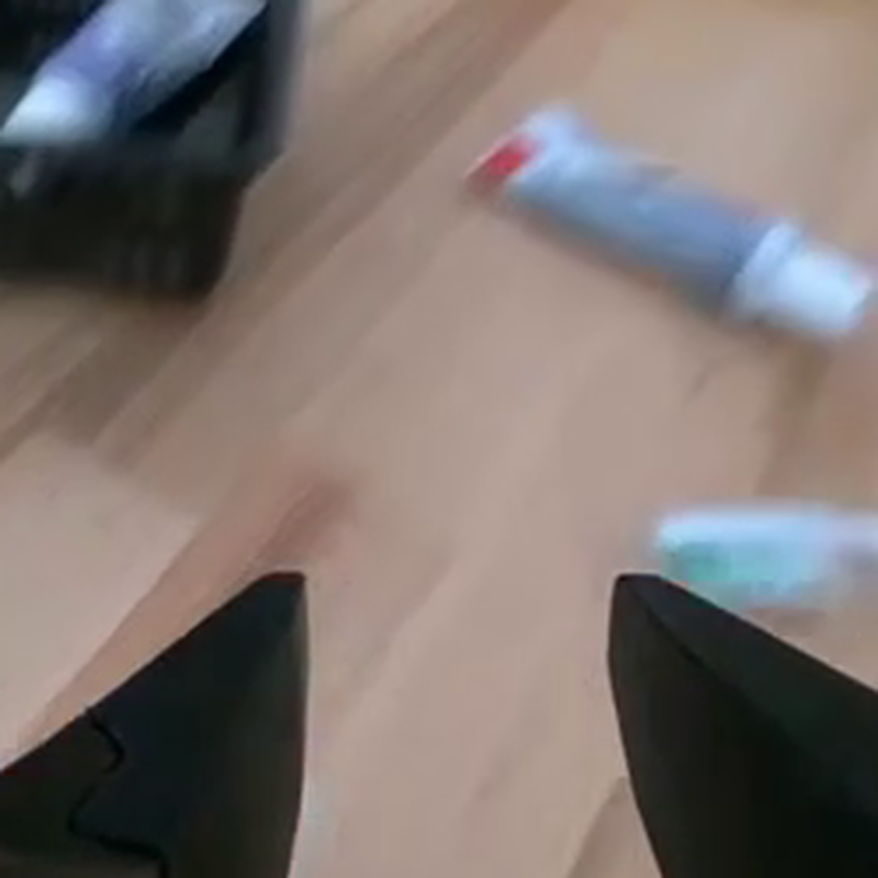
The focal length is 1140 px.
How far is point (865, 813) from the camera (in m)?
0.063
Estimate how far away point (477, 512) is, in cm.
23.7
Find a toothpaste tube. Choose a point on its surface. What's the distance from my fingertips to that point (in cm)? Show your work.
Where the fingertips would meet: pixel (467, 636), depth ≈ 11.0 cm
Toothpaste tube: pixel (739, 257), depth ≈ 26.5 cm
Ahead = object depth - fingertip depth = 26.5 - 11.0 = 15.5 cm
Right of the fingertips ≈ 7.8 cm
Down from the fingertips ≈ -6.1 cm
Straight-line distance = √(ahead² + right² + down²) = √(15.5² + 7.8² + (-6.1)²) = 18.4 cm
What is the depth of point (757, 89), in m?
0.337
